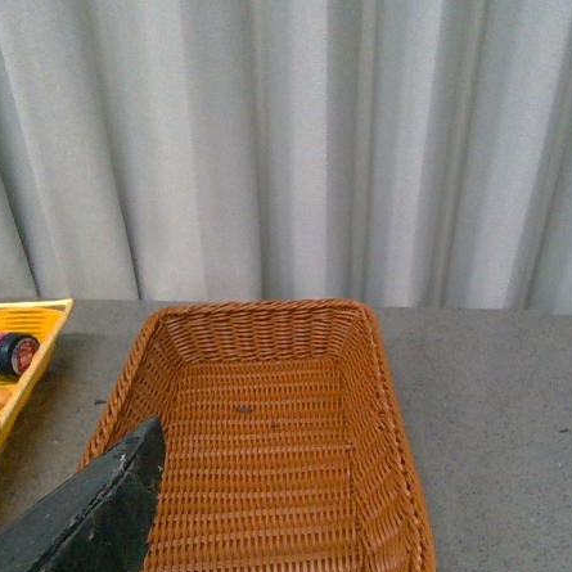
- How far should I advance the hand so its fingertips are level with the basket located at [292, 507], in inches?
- Estimated 8 inches.
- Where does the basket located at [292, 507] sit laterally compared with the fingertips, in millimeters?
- About 33 millimeters to the left, I think.
